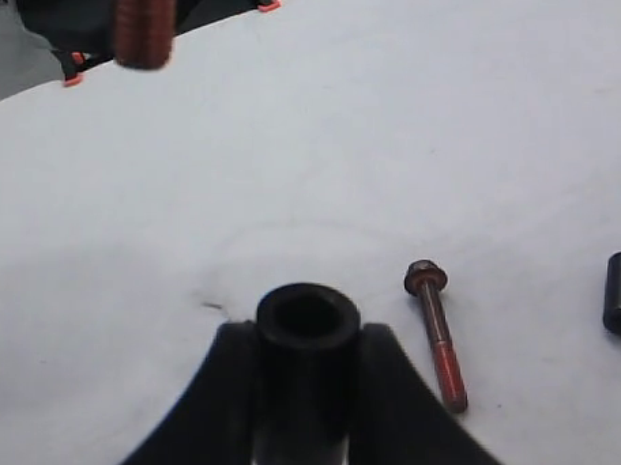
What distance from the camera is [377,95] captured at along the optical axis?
469 millimetres

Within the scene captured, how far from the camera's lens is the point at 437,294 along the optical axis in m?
0.310

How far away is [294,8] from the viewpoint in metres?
0.618

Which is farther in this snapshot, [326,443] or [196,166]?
[196,166]

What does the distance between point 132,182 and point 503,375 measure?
28.6cm

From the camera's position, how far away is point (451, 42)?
498mm

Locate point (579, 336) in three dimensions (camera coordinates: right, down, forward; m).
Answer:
(0.113, 0.044, 0.287)

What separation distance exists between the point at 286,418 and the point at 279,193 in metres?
0.308

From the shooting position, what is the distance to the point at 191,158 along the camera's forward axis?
1.526ft

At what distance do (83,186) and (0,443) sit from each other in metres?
0.200

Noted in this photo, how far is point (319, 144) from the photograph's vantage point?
1.446 feet

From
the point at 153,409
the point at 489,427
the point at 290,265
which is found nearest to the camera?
the point at 489,427

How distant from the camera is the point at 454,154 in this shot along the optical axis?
1.308 ft

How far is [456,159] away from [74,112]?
1.112 ft

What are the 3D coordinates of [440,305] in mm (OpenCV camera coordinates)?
(59, 33, 306)

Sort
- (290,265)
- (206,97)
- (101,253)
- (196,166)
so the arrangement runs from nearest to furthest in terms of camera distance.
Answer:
(290,265) < (101,253) < (196,166) < (206,97)

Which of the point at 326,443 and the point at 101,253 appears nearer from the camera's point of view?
the point at 326,443

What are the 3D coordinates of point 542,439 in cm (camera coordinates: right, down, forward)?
(8.7, 7.8, 25.9)

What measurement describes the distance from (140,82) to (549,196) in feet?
1.216

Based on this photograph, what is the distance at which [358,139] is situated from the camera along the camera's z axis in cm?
43.5

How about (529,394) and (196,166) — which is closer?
(529,394)

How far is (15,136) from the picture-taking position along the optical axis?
1.810 feet

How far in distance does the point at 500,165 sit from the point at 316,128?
0.133 meters
